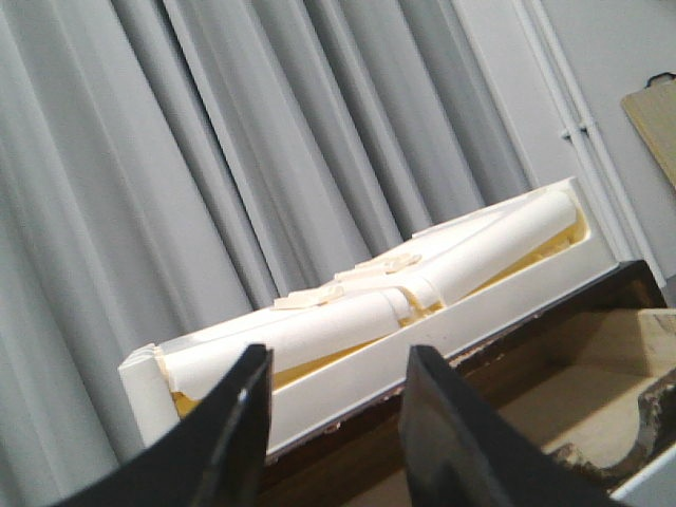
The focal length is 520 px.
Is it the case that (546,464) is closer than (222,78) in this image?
Yes

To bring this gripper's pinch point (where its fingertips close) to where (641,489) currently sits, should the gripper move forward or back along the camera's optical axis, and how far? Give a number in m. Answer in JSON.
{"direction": "forward", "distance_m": 0.082}

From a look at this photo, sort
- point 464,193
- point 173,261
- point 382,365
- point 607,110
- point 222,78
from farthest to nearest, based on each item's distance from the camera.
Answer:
point 607,110
point 464,193
point 222,78
point 173,261
point 382,365

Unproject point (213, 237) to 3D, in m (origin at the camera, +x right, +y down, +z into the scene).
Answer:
(-0.193, 0.007, 0.806)

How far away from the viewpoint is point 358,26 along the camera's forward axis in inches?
40.65

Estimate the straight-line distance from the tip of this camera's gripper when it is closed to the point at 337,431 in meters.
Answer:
0.180

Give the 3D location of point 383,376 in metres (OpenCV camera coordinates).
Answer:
(0.026, 0.083, 0.301)

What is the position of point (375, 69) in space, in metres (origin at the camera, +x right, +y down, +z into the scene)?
(0.072, -0.319, 1.021)

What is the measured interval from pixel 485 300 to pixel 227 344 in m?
0.162

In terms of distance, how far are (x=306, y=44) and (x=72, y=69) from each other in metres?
0.382

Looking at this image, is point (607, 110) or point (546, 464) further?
point (607, 110)

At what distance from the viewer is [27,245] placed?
0.753 m

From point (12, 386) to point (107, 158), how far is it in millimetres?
347

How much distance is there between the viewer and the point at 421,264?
1.177ft

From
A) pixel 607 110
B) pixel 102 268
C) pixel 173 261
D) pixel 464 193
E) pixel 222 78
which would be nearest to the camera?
pixel 102 268

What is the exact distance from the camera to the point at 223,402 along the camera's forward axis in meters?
0.084

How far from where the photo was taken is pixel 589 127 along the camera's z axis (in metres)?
1.100

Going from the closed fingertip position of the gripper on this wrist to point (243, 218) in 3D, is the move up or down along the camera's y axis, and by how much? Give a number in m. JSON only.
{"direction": "up", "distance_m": 0.056}

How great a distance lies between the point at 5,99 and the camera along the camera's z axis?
2.565 ft

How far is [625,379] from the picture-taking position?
0.380 m

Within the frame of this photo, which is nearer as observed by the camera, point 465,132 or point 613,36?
point 465,132

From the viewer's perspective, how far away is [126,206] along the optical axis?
0.813 metres

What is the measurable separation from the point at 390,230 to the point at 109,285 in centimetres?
45.7

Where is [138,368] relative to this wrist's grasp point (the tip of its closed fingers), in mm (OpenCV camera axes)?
(-100, 35, 147)

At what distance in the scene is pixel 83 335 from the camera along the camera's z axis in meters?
0.756

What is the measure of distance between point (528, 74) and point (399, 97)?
294mm

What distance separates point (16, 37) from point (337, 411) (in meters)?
0.775
